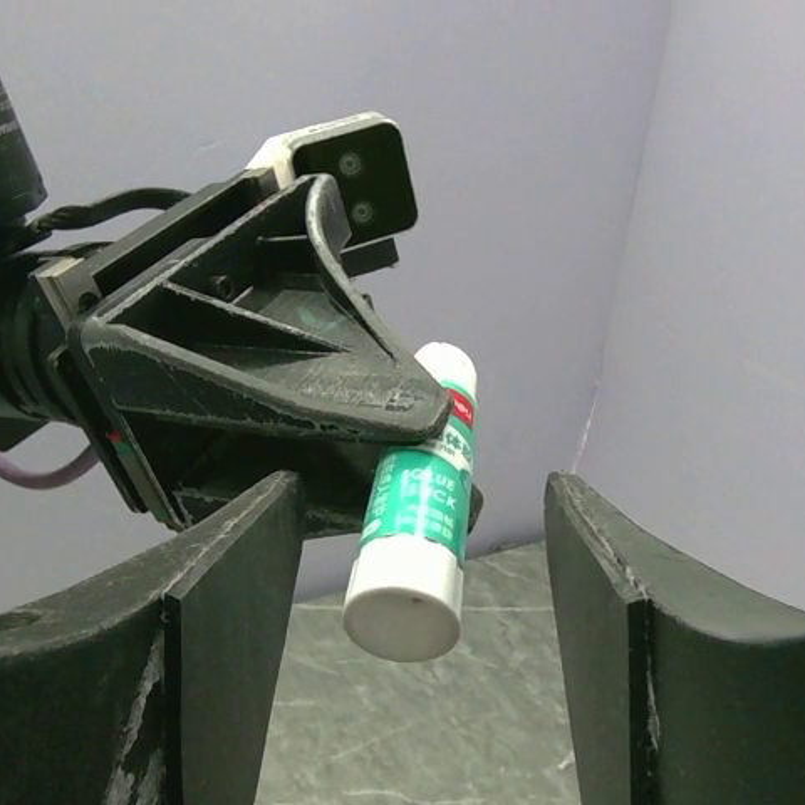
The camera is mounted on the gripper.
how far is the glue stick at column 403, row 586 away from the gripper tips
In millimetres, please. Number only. 33
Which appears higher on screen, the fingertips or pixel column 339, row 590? the fingertips
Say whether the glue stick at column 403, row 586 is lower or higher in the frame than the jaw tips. lower
